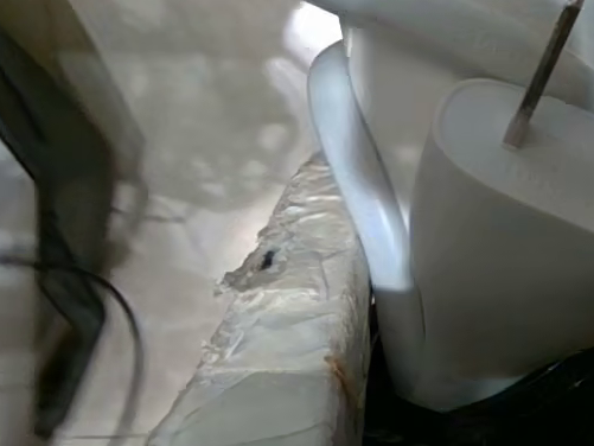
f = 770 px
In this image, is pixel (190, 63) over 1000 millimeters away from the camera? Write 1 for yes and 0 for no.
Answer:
0
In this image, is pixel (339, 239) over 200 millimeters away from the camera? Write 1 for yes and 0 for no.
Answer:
0
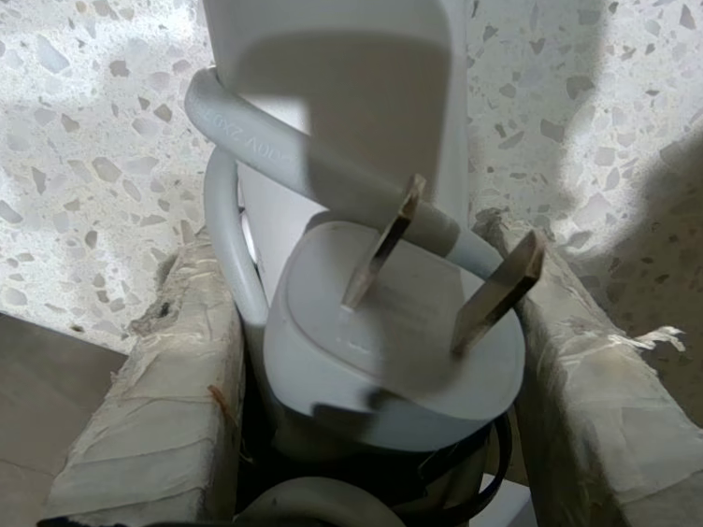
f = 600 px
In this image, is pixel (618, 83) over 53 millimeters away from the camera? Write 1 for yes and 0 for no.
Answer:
1
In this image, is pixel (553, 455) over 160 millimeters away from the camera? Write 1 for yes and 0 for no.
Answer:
0
